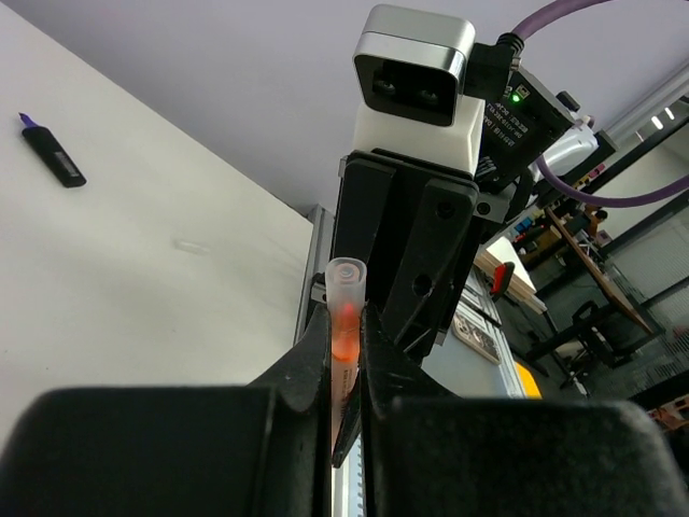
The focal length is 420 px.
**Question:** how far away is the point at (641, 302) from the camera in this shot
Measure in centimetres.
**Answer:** 382.1 cm.

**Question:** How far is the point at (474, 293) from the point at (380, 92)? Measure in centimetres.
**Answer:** 97.4 cm.

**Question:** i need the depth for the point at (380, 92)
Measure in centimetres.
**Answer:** 17.3 cm.

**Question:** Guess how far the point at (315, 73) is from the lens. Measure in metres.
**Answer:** 0.668 m.

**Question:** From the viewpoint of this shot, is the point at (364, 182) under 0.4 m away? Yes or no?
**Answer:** Yes.

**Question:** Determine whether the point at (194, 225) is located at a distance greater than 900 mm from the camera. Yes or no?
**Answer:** No.

